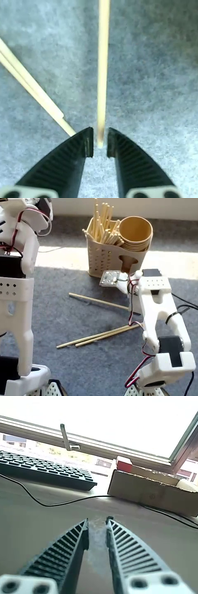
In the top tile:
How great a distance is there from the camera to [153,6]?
0.12m

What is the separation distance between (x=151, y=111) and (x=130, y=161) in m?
0.07

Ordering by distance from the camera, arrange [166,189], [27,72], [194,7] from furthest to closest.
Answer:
1. [27,72]
2. [194,7]
3. [166,189]

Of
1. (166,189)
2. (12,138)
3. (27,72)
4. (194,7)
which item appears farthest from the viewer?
(12,138)

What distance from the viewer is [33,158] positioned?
173 mm

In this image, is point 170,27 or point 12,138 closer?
point 170,27

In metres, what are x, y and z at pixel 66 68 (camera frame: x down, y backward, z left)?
(-0.022, -0.139, 0.024)

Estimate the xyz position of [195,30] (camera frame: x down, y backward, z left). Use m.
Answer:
(-0.047, -0.126, -0.066)

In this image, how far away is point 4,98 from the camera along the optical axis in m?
0.15

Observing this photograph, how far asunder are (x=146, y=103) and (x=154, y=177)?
73 millimetres

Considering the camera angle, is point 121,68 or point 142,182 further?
point 121,68

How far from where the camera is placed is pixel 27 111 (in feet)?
0.51

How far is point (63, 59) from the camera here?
0.14 metres

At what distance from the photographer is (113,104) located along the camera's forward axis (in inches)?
5.89

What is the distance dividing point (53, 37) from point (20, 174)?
134mm

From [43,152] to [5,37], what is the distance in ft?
0.33

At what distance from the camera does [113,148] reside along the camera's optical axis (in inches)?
4.40

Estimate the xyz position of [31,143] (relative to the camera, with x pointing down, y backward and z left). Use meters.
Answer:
(0.039, -0.166, 0.059)

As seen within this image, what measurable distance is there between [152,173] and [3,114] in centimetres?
12.7

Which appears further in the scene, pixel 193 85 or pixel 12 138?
pixel 12 138

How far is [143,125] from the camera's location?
0.16 metres

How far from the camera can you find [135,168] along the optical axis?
9.0 cm

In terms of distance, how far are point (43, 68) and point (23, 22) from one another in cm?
3.3
